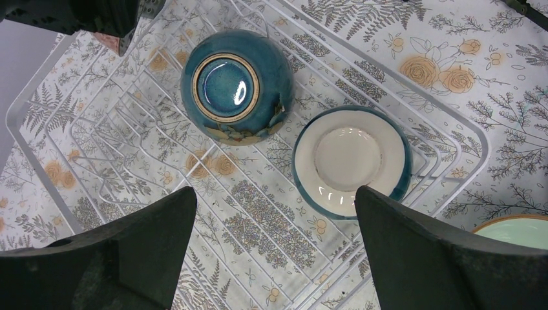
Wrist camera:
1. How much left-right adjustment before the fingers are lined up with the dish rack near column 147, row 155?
Close to 18.6 cm left.
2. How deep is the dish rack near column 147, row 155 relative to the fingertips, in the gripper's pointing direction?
17.9 cm more.
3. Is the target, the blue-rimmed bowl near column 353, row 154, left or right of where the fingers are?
My answer: right.
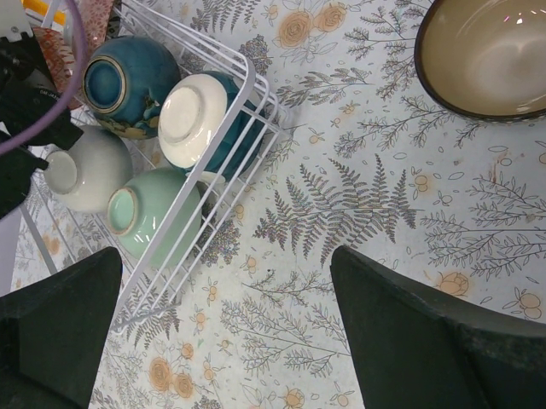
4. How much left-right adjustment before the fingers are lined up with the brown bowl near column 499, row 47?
Close to 19.6 cm right.
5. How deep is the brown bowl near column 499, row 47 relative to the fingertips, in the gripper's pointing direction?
17.6 cm more.
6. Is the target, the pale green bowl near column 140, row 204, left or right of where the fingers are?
My answer: left.
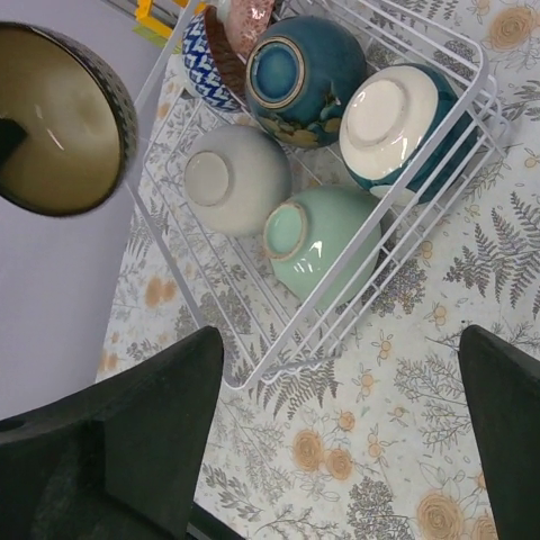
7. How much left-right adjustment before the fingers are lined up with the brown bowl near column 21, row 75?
Close to 19.8 cm left.
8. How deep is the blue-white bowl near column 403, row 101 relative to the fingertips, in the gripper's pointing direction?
24.8 cm more.
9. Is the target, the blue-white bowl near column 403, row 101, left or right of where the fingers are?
My answer: right.
